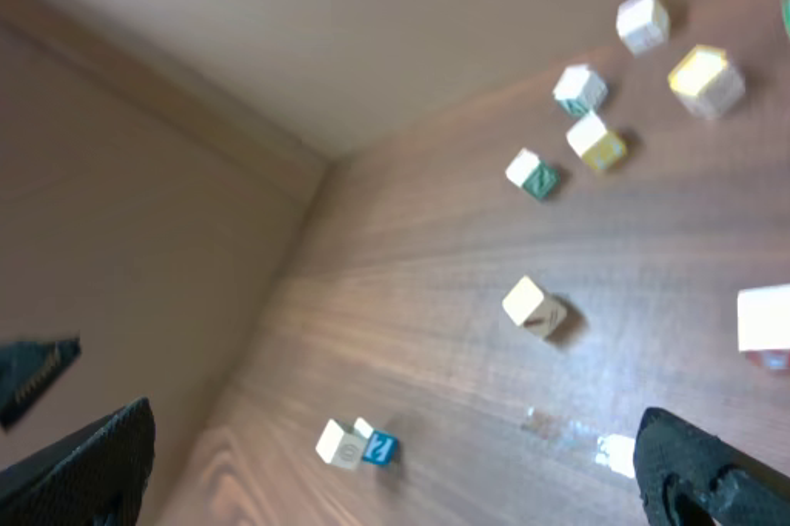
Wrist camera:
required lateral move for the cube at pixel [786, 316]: Right.
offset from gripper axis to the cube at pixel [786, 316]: Right 18.6 cm and down 5.7 cm.
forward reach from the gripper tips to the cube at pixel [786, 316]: 13.1 cm.
